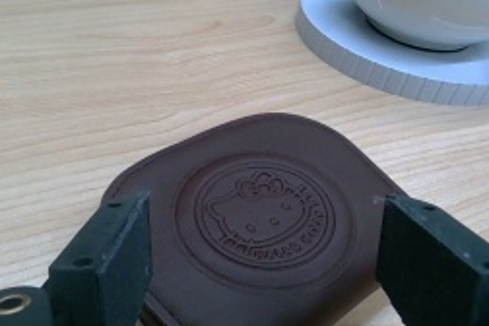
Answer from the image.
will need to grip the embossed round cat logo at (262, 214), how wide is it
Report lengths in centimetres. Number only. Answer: 4.8
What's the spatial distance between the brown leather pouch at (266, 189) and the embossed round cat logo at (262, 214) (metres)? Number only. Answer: 0.012
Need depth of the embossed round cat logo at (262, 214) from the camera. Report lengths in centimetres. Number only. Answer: 14.6
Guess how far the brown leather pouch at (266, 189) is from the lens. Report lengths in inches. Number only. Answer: 6.0
